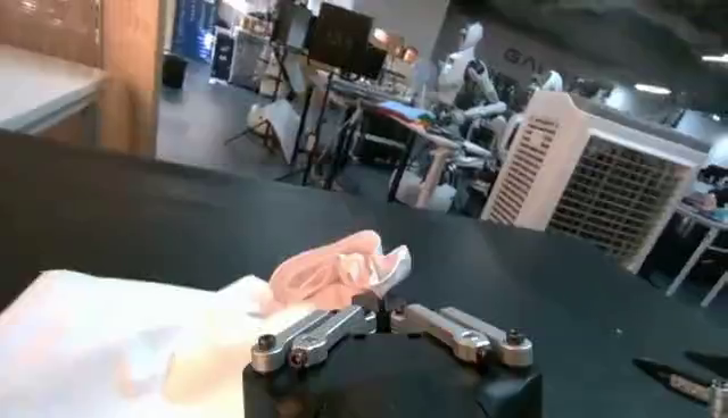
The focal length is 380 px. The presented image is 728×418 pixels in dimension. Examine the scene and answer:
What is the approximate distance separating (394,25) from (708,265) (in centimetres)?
587.0

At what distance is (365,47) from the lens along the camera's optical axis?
2.223 meters

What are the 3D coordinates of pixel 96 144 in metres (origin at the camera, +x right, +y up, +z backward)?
(-0.731, 0.178, -1.028)

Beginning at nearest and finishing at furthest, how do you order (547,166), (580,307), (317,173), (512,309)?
(512,309)
(580,307)
(547,166)
(317,173)

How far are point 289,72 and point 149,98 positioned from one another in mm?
3222

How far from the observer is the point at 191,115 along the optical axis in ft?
12.587

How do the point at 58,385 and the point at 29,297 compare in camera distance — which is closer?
the point at 58,385

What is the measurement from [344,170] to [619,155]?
2633 mm

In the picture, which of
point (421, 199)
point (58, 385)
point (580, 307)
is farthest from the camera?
point (421, 199)

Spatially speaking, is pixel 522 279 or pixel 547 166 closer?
pixel 522 279

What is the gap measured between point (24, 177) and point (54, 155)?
0.076 metres

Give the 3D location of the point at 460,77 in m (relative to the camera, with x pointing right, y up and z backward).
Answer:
(0.804, 1.068, -3.042)

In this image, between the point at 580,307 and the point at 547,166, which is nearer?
the point at 580,307

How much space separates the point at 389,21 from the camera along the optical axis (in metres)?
6.925

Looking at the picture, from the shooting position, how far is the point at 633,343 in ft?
1.678

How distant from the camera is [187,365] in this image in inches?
9.59

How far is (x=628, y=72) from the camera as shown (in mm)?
6017

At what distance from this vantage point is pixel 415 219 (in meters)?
0.673

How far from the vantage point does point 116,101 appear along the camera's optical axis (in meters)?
1.025

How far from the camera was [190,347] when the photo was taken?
0.845ft

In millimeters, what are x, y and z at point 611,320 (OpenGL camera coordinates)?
(373, -167, -556)

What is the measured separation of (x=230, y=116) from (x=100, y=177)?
4.055 meters

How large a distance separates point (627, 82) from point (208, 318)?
7591mm
